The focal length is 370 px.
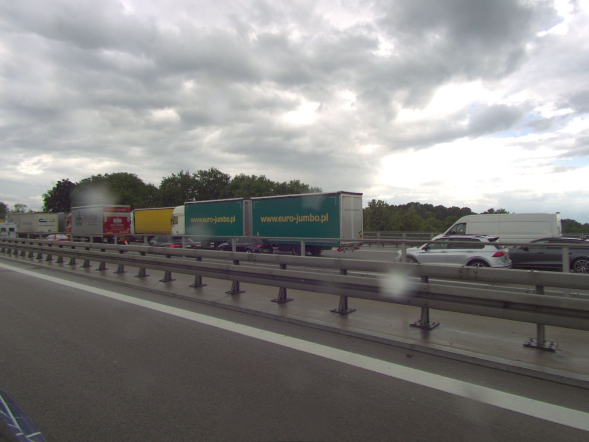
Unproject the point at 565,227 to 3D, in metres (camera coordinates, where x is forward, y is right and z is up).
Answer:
(18.26, 13.45, -0.33)

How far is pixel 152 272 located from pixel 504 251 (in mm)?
11946

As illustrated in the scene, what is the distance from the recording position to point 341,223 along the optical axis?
21676 mm

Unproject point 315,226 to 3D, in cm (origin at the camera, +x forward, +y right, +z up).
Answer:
(2298, 130, -35)

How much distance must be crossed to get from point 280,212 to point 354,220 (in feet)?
17.0

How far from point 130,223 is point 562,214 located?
34019mm

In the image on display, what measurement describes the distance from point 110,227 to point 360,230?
23978 millimetres

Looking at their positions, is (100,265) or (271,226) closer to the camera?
(100,265)

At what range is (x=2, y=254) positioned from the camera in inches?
791

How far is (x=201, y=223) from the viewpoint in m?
30.6

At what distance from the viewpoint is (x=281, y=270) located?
1030cm

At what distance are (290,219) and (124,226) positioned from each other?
1925cm

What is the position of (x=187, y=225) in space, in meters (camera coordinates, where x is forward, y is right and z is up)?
(32.06, -9.34, -0.39)

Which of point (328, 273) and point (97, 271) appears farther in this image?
point (97, 271)

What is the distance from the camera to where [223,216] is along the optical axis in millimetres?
28915

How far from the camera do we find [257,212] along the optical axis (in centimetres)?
2632

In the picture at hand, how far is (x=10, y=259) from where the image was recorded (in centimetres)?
1704

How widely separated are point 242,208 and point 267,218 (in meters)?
2.59

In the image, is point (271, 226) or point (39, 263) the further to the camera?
point (271, 226)

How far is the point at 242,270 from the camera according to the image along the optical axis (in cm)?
1203

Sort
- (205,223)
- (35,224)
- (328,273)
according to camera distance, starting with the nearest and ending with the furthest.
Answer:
(328,273) → (205,223) → (35,224)

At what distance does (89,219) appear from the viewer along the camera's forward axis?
118 ft

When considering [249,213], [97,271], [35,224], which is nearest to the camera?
[97,271]
